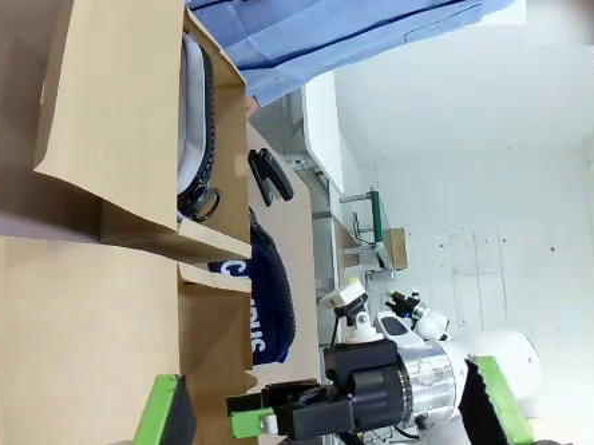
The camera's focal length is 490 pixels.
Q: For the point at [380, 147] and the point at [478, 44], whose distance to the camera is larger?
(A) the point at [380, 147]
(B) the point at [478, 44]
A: (A)
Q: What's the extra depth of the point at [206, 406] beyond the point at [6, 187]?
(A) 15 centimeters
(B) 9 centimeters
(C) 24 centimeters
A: (C)
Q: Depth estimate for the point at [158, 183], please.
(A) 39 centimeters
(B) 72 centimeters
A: (A)
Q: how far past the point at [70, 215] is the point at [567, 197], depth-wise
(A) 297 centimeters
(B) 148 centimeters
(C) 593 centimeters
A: (A)
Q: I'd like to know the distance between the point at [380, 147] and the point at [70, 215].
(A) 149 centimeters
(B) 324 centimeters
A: (B)
